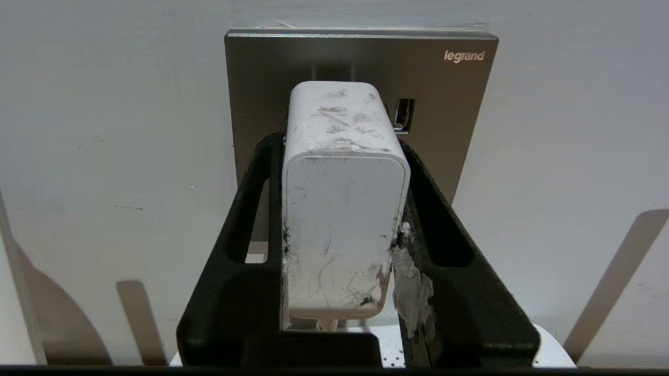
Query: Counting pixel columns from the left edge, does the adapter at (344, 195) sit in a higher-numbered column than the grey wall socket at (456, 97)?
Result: no
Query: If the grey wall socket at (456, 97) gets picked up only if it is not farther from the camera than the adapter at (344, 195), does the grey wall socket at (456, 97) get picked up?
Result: no
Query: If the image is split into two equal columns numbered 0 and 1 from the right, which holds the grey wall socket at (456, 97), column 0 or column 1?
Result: column 0
